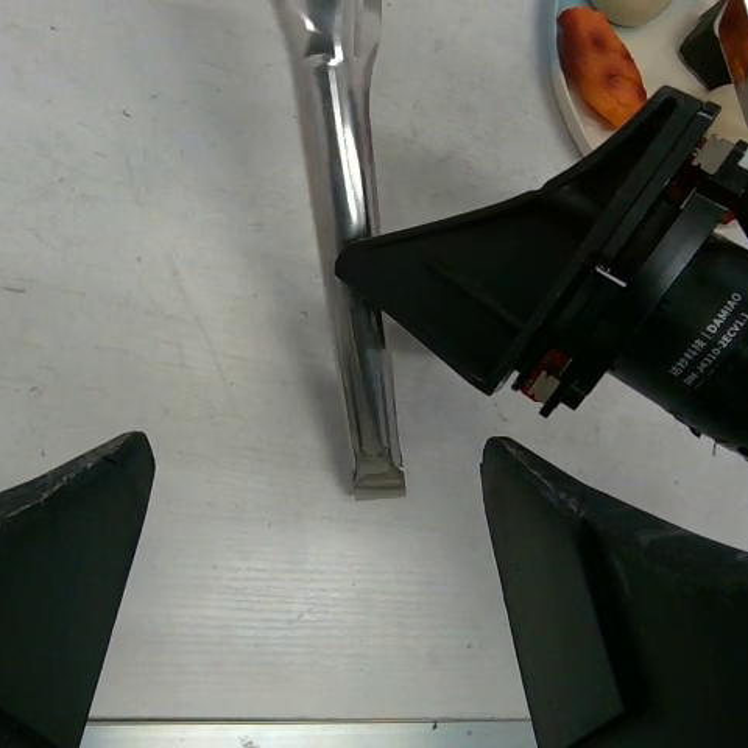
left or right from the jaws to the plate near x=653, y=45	right
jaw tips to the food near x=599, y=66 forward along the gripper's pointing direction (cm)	25.9
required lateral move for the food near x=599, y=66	right
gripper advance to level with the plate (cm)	30.9
